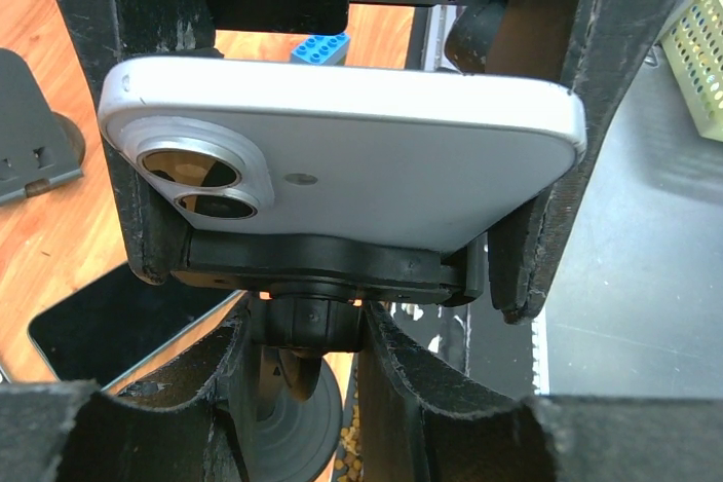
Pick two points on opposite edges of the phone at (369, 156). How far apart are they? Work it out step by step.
Actual size ≈ 6.7 cm
Edges: (109, 141), (566, 169)
Size in pixels = √((566 − 109)² + (169 − 141)²) = 458 px
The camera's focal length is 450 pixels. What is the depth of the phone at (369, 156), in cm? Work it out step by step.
Distance from the camera = focal length × actual size ÷ size in pixels = 450 × 6.7 ÷ 458 = 6.6 cm
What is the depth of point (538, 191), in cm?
7.4
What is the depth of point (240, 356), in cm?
9.4
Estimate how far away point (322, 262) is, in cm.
10.4
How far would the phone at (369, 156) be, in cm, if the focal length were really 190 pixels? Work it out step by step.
Distance from the camera = focal length × actual size ÷ size in pixels = 190 × 6.7 ÷ 458 = 2.8 cm
